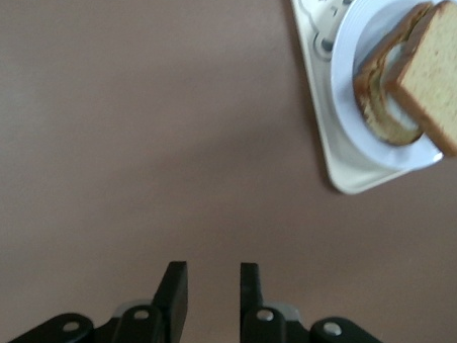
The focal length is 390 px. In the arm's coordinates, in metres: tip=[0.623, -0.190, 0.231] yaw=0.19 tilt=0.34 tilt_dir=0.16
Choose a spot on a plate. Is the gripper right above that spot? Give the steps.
Plate: pixel (366, 25)
Where the gripper would land: (146, 193)
Offset right in the picture ≈ 0.235 m
Offset up in the picture ≈ 0.168 m
Picture right, in the arm's axes = (cos(yaw), sin(yaw)) = (cos(0.19), sin(0.19)) = (0.982, 0.189)
Picture up, in the arm's axes = (-sin(yaw), cos(yaw)) = (-0.189, 0.982)
Move = offset right · picture right + offset up · picture up = 0.235 · (0.982, 0.189) + 0.168 · (-0.189, 0.982) = (0.199, 0.209) m
Target = tip + move = (0.623, -0.190) + (0.199, 0.209) = (0.822, 0.019) m
Length of the move = √(0.199² + 0.209²) = 0.289 m
Lined up (within 0.02 m)? 0.289 ≥ 0.02, so no
